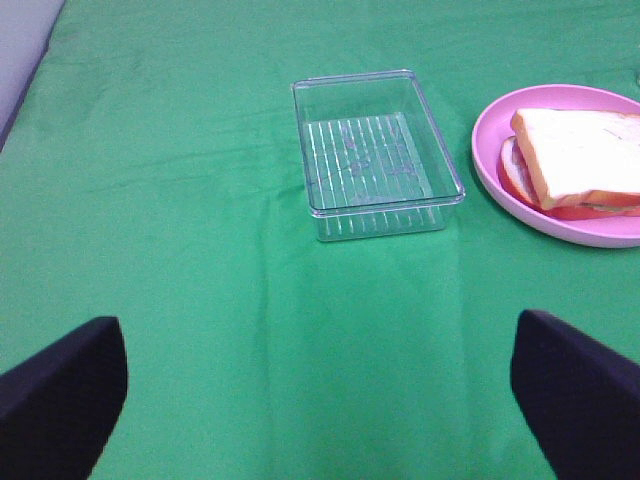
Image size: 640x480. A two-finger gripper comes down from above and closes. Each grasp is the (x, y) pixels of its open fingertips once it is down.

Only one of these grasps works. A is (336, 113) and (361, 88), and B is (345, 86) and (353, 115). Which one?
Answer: B

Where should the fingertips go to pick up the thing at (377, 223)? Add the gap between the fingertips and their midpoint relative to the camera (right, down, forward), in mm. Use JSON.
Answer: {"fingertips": [[399, 146], [451, 135]], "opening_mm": 57, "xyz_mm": [110, -79, 507]}

